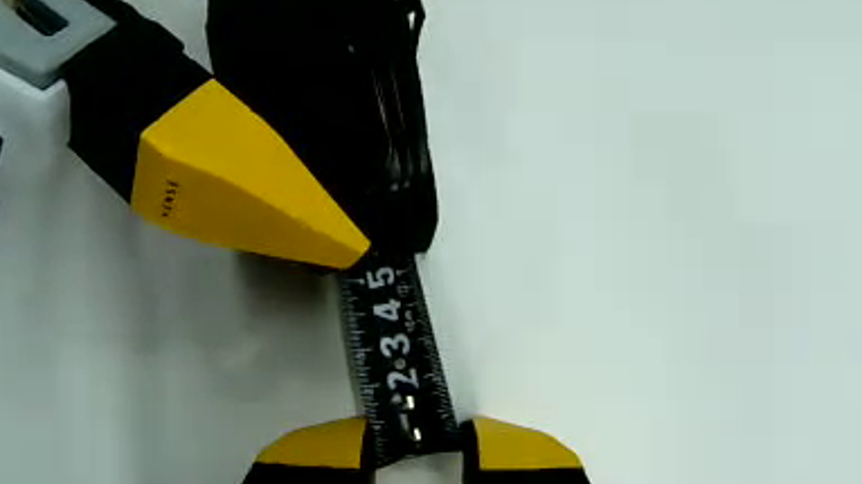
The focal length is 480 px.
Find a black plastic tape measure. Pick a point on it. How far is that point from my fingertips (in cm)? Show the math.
Where the fingertips would meet: at (433, 399), depth ≈ 12.5 cm
Black plastic tape measure: at (401, 386), depth ≈ 11.0 cm
Ahead = object depth - fingertip depth = 11.0 - 12.5 = -1.5 cm
Right of the fingertips ≈ -0.8 cm
Down from the fingertips ≈ -1.1 cm
Distance = √(ahead² + right² + down²) = √((-1.5)² + (-0.8)² + (-1.1)²) = 2.0 cm
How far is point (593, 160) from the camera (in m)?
0.157
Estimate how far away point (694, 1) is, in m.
0.188
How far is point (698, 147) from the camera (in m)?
0.157
